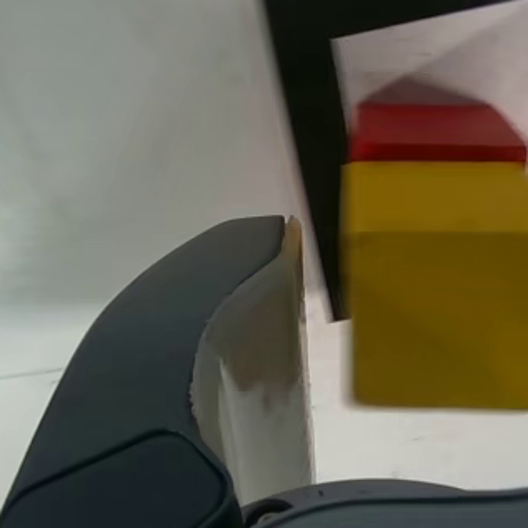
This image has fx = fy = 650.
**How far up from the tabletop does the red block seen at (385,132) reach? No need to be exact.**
It's 40 millimeters tall.

